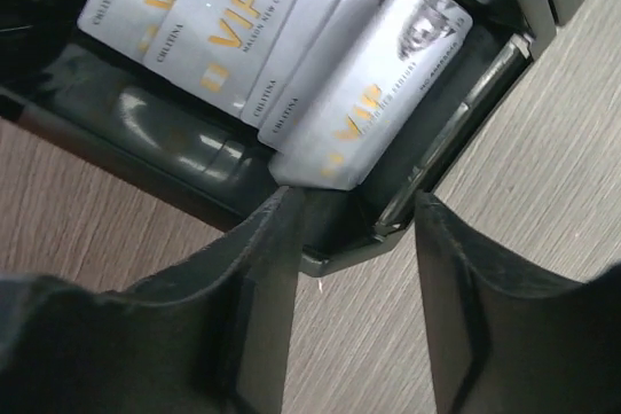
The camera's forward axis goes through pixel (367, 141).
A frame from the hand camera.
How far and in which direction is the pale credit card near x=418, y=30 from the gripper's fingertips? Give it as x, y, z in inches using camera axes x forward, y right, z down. (1.4, 1.0, -2.5)
